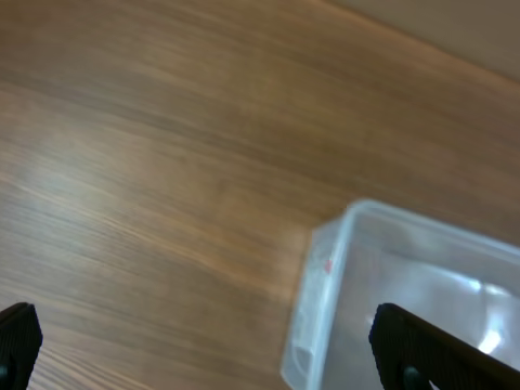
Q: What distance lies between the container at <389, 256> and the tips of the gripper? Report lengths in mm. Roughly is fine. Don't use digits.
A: three hundred sixty-three millimetres
